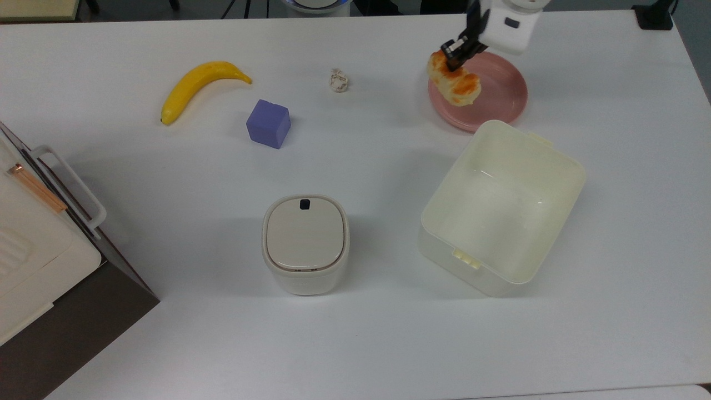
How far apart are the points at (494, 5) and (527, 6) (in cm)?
4.4
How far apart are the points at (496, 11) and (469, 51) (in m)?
0.142
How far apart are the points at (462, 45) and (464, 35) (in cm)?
1.5
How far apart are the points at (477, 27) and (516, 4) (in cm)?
8.6
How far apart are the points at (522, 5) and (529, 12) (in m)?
0.019
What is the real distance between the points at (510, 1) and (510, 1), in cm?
0.1
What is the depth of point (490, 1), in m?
0.667
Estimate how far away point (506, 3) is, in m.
0.662
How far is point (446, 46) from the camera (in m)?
0.779
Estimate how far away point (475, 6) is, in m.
0.724
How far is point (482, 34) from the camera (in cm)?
67.3
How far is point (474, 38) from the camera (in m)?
0.761
